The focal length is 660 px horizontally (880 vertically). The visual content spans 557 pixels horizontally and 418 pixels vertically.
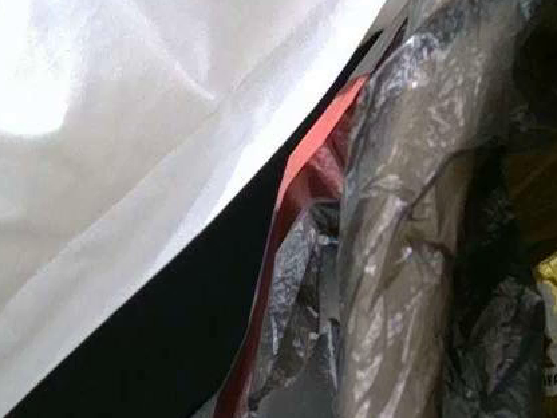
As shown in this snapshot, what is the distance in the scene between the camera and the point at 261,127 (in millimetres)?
335

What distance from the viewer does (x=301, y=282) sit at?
14.1 cm

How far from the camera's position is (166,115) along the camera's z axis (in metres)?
0.30

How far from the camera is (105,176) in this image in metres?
0.29

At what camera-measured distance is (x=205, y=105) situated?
315mm

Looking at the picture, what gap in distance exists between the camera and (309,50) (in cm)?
34.0

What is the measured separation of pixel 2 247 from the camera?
274 millimetres

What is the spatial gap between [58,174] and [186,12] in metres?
0.08

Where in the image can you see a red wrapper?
(305, 196)

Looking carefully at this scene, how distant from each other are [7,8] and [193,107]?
0.08 m

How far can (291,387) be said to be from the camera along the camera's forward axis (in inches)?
5.11

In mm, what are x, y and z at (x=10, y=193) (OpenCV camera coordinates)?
(-107, -4, 271)

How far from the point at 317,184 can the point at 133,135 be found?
0.16 m

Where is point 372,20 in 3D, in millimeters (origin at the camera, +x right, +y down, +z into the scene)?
(49, -72, 353)
